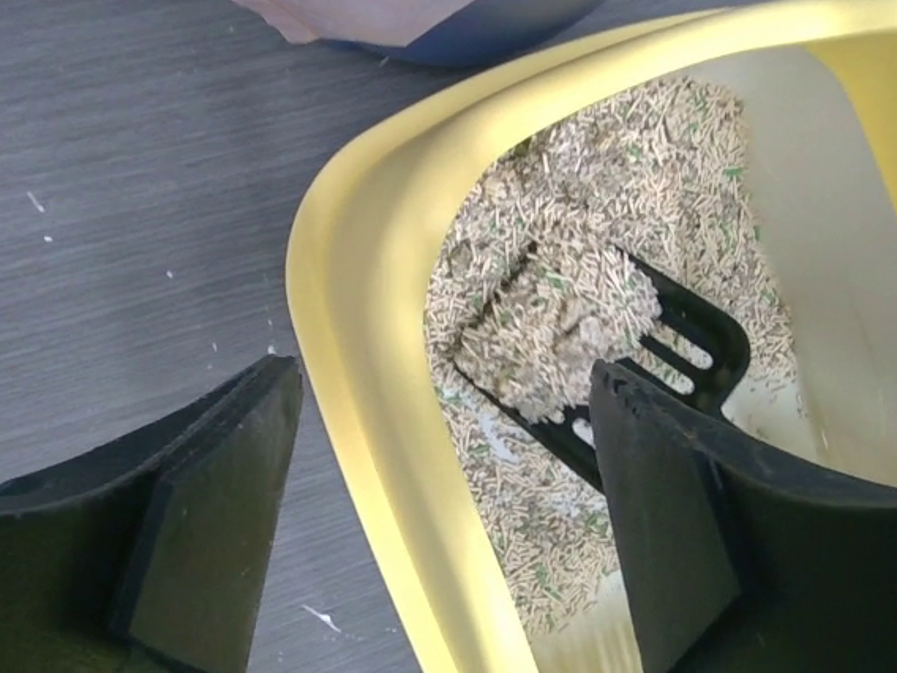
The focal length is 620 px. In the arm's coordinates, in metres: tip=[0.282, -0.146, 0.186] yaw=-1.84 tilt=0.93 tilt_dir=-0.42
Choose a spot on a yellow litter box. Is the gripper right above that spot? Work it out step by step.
Yellow litter box: pixel (847, 76)
Going straight down, the gripper lands at: (425, 365)
Error right in the image ≈ 0.187 m
Error up in the image ≈ 0.116 m
Image right, in the arm's axes = (cos(yaw), sin(yaw)) = (cos(-1.84), sin(-1.84)) = (-0.266, -0.964)
Image up, in the arm's axes = (-sin(yaw), cos(yaw)) = (0.964, -0.266)
Move = error right · image right + error up · image up = 0.187 · (-0.266, -0.964) + 0.116 · (0.964, -0.266) = (0.062, -0.211) m
New position = tip + move = (0.282, -0.146) + (0.062, -0.211) = (0.344, -0.357) m
Length of the move = √(0.062² + (-0.211)²) = 0.220 m
Lined up (within 0.02 m)? 0.220 ≥ 0.02, so no
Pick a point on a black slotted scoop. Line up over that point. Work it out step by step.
Black slotted scoop: pixel (689, 316)
Going straight down, the gripper lands at: (425, 365)
Error right in the image ≈ 0.152 m
Error up in the image ≈ 0.015 m
Image right, in the arm's axes = (cos(yaw), sin(yaw)) = (cos(-1.84), sin(-1.84)) = (-0.266, -0.964)
Image up, in the arm's axes = (-sin(yaw), cos(yaw)) = (0.964, -0.266)
Move = error right · image right + error up · image up = 0.152 · (-0.266, -0.964) + 0.015 · (0.964, -0.266) = (-0.026, -0.151) m
New position = tip + move = (0.282, -0.146) + (-0.026, -0.151) = (0.256, -0.297) m
Length of the move = √((-0.026)² + (-0.151)²) = 0.153 m
Lined up before moving (within 0.02 m)? 0.153 ≥ 0.02, so no
